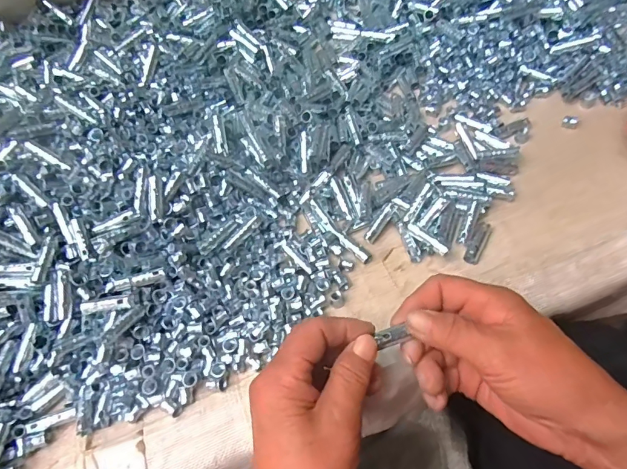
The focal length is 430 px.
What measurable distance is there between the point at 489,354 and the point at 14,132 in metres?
0.419

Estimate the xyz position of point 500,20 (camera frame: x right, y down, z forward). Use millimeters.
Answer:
(199, -229, 456)

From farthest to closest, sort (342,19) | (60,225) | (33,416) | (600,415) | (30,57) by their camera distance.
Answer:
(342,19) → (30,57) → (60,225) → (33,416) → (600,415)

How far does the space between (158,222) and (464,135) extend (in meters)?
0.295

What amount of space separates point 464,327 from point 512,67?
13.11 inches

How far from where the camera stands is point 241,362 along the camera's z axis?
32.9 cm

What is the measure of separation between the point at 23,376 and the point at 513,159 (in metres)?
0.453

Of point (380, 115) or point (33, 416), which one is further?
point (380, 115)

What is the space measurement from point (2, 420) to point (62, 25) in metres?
0.430

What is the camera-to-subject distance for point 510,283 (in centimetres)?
34.1

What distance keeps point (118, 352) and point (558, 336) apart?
0.302 meters

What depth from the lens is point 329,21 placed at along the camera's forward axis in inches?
21.87

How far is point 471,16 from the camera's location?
463 millimetres

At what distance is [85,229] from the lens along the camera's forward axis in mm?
358

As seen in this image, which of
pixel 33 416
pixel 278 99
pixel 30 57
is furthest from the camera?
pixel 30 57

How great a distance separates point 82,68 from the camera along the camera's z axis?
0.446m

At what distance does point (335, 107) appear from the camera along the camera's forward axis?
443 millimetres

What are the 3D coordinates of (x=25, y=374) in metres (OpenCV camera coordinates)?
(-0.225, 0.110, 0.334)

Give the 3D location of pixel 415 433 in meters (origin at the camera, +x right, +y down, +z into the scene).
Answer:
(0.112, 0.218, 0.467)

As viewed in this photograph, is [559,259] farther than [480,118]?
No

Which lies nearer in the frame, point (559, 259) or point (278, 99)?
point (559, 259)

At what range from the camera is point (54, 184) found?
0.368 meters

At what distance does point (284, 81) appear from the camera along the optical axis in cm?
47.9
